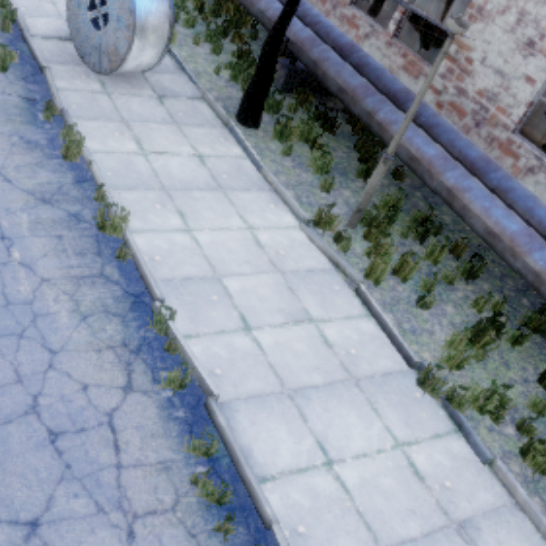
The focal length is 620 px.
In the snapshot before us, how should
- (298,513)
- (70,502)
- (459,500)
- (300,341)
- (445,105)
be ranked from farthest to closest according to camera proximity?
(445,105) → (300,341) → (459,500) → (298,513) → (70,502)

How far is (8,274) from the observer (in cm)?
698

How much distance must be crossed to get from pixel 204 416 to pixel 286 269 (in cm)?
317

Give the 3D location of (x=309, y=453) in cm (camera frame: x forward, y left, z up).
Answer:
(651, -37, -194)

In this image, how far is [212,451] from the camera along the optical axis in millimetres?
5936

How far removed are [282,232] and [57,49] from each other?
608 cm

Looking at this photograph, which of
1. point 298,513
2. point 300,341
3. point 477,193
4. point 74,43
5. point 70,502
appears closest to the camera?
point 70,502

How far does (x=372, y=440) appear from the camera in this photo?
7013 mm

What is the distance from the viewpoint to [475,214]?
10.0 metres

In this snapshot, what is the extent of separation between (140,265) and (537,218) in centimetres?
640

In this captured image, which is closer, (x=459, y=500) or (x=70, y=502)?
(x=70, y=502)

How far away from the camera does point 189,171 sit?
10.2 m

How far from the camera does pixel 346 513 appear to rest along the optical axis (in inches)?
240

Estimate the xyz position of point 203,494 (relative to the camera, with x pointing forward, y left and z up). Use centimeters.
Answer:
(561, 67, -209)

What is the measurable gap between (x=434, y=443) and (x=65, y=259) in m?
4.96

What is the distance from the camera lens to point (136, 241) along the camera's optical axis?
27.2ft

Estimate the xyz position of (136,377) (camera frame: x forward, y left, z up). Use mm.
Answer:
(6481, 1479, -1144)

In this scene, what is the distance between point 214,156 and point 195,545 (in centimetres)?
714

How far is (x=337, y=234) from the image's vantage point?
391 inches

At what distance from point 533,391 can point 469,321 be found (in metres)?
1.37

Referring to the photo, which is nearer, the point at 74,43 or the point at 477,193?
the point at 477,193

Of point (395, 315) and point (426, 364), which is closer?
point (426, 364)

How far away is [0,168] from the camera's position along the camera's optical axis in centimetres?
852
